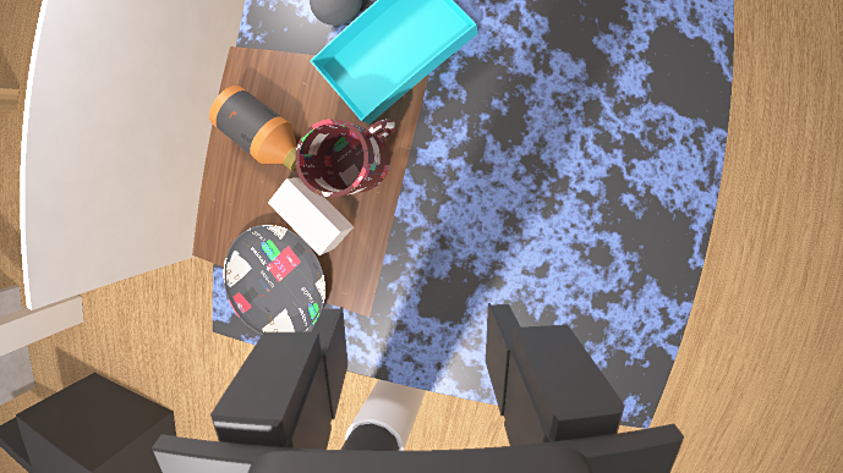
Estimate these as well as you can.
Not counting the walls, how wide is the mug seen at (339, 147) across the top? 7.6 cm
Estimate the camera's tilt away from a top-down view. 13 deg
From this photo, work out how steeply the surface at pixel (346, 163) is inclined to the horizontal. 0 deg
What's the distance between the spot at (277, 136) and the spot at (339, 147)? 8.3 cm
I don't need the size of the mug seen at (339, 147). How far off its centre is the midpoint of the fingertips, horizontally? 16.8 cm
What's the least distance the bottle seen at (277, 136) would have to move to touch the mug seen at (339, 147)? 2.0 cm
